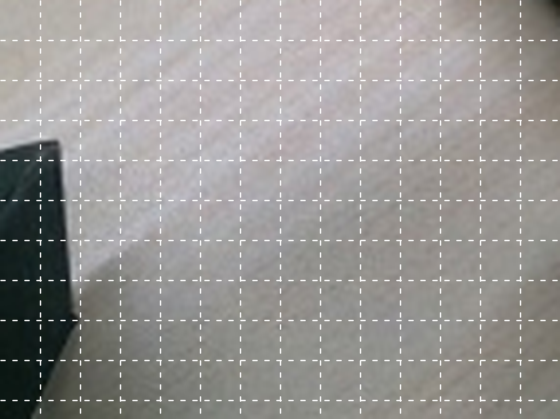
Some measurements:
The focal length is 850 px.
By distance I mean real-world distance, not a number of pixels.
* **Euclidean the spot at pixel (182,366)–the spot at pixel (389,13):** 6 cm
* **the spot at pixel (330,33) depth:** 12 cm
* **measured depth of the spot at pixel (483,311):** 11 cm
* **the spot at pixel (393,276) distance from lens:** 11 cm
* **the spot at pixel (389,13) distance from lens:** 13 cm
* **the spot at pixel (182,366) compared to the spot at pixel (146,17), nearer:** The spot at pixel (182,366)
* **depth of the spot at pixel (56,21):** 12 cm
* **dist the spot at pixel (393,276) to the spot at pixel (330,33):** 4 cm
